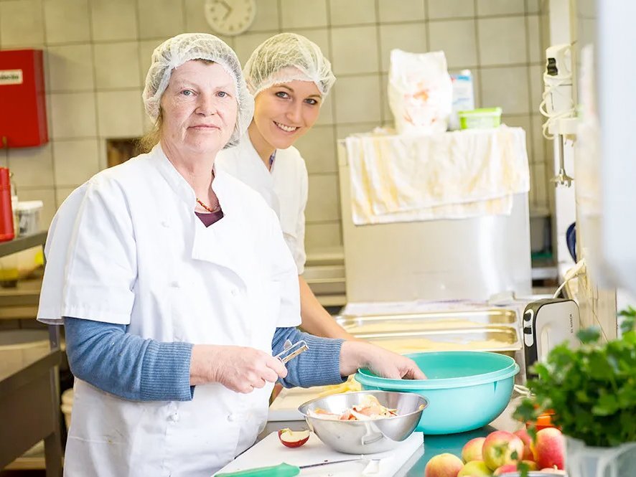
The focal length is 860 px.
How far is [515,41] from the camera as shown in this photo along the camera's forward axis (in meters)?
4.05

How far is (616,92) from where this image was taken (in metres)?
0.69

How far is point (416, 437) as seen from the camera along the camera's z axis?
1.59m

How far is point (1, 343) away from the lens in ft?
11.2

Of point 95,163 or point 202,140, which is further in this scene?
point 95,163

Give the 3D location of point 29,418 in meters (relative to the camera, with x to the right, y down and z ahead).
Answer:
(-0.98, 0.61, 2.93)

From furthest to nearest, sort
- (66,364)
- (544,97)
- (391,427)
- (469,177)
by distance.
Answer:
(66,364), (469,177), (544,97), (391,427)

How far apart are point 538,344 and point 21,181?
3.21 meters

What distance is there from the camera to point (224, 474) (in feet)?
4.51

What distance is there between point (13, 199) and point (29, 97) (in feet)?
4.21

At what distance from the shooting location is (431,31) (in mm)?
4090

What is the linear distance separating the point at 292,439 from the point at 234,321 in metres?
0.26

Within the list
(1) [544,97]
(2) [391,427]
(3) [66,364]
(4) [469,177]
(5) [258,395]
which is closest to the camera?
(2) [391,427]

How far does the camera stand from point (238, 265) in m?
1.72

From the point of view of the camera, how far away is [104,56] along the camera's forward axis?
4270mm

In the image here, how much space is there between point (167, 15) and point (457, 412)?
10.2 ft

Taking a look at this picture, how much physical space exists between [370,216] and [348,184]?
14 centimetres

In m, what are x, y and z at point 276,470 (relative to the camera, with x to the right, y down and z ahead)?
(-0.07, 0.37, 1.35)

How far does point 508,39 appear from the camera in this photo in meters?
4.05

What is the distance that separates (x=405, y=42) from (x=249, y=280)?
104 inches

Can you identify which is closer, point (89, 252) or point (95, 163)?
point (89, 252)

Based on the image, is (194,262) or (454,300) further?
(454,300)

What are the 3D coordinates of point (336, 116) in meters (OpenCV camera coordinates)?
(0.09, -0.59, 4.17)
